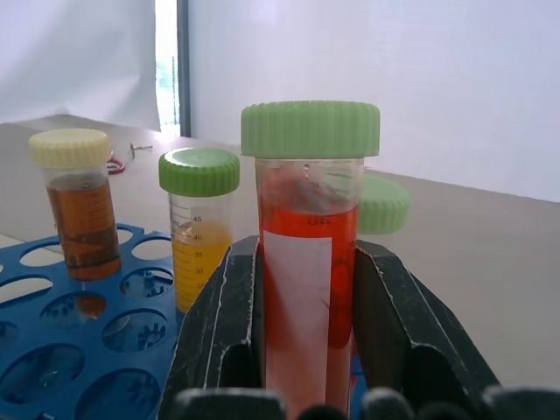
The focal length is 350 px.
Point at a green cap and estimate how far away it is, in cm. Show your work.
Pixel: (191, 172)
Opposite edges: (159, 172), (239, 172)
Apparent span = 239 - 159 = 80 px
Physical span: about 3.3 cm
Distance = focal length * physical span / apparent span = 350 * 3.3 / 80 = 14.4 cm
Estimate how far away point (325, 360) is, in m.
0.085
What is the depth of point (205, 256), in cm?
16.0
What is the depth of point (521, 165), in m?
0.641
